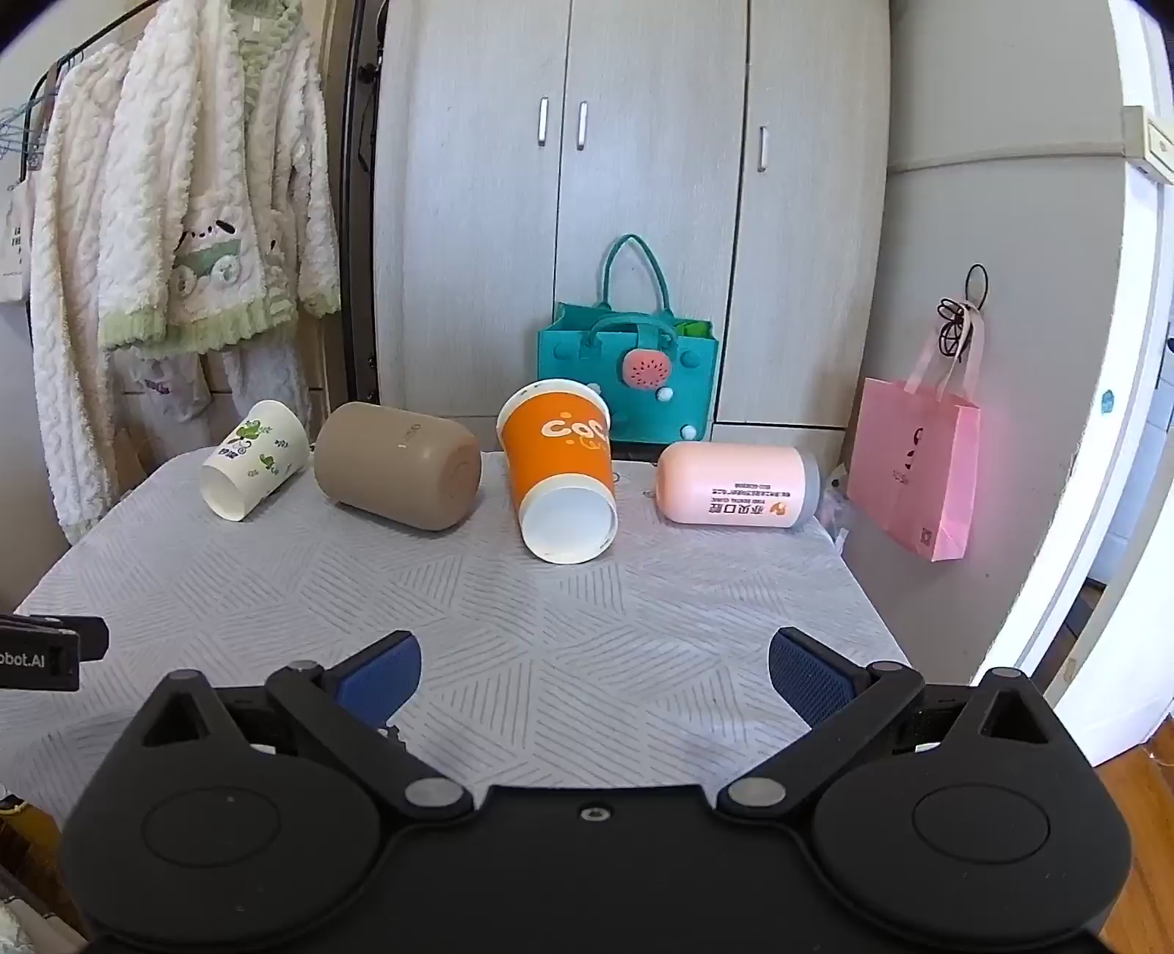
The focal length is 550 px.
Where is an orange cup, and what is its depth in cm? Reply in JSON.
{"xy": [562, 470], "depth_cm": 32.8}
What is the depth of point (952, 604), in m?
0.790
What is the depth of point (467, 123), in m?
0.802
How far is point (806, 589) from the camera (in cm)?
33.9
